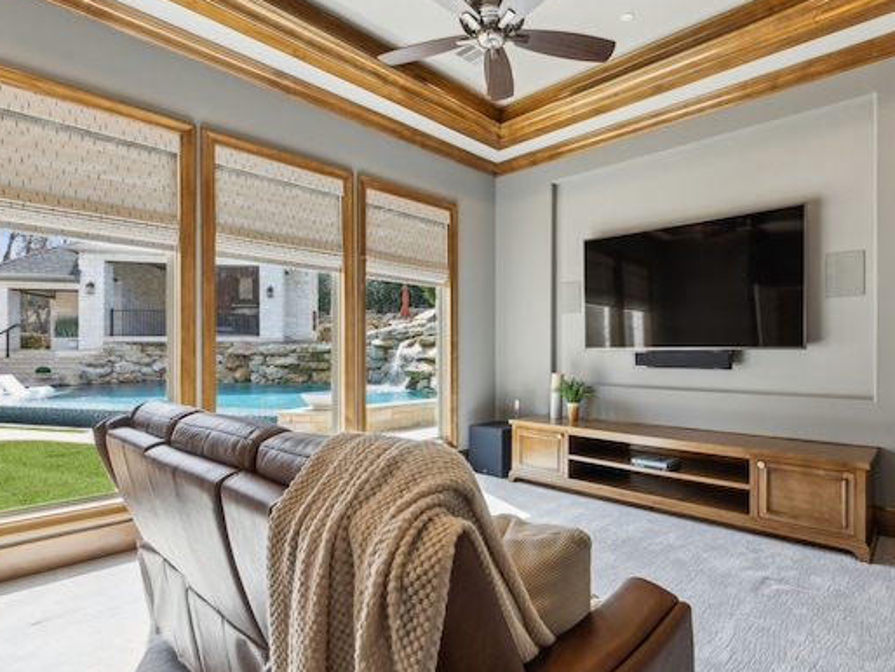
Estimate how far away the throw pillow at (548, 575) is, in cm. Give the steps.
Edge pixels: (498, 514), (560, 635)
Physical size: about 26.4 cm
Apparent size = sqrt((560 - 498)^2 + (635 - 514)^2) = 136 px
Focal length: about 520 px
Depth = focal length * physical size / apparent size = 520 * 26.4 / 136 = 100.9 cm
